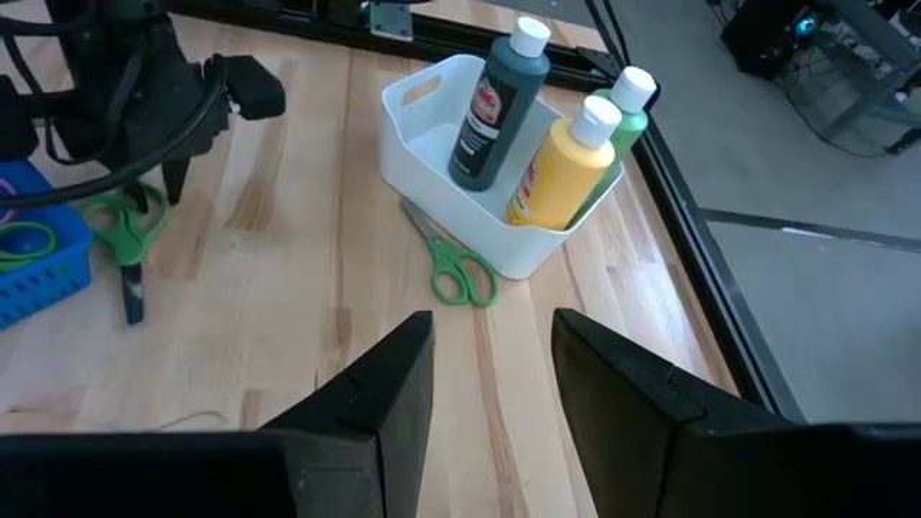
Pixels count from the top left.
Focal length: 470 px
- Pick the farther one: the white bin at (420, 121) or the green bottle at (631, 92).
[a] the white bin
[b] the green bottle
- a
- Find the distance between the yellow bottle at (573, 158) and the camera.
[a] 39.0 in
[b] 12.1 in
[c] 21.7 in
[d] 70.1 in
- b
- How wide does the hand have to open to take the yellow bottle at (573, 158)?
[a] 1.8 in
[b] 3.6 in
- a
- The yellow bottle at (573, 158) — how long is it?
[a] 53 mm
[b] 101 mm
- b
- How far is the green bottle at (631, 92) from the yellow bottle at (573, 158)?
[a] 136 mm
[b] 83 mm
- b
